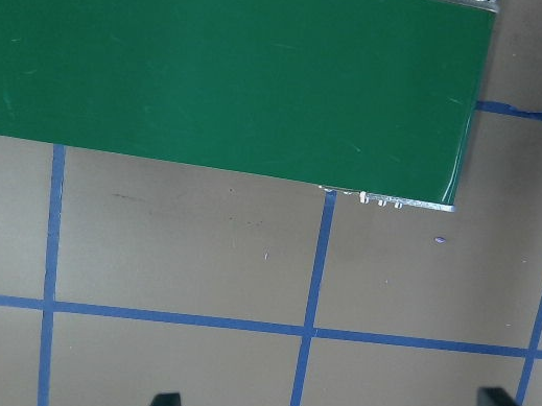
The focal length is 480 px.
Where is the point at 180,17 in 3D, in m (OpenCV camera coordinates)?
(-0.065, -0.133, 0.354)

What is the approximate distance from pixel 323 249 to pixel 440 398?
20.6 centimetres

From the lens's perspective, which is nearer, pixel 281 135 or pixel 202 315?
pixel 281 135

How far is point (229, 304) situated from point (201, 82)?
21.1 cm

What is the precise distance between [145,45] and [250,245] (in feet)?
0.64

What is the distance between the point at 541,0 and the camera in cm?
43.1

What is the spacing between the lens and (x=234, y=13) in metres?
0.35

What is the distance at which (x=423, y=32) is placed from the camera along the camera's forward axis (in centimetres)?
36.1

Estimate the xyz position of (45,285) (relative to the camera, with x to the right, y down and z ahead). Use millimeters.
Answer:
(-206, 76, 448)

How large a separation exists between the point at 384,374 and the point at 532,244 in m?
0.20

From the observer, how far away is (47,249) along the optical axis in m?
0.44

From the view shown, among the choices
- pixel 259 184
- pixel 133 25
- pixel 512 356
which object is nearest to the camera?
pixel 133 25

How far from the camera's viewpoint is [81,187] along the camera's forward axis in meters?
0.44

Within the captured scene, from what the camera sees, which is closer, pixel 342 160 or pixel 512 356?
pixel 342 160

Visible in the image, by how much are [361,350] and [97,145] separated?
12.23 inches

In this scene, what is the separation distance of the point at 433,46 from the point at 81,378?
0.43m

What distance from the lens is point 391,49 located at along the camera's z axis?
1.190ft

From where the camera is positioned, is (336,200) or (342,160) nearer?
(342,160)

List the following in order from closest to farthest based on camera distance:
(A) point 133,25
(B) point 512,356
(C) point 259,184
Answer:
(A) point 133,25, (C) point 259,184, (B) point 512,356

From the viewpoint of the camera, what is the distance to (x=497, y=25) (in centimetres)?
43.2

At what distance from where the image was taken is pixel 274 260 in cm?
45.6

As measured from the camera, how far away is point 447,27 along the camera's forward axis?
361 mm

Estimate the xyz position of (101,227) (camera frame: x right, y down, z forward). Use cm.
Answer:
(-15.3, 2.2, 44.3)
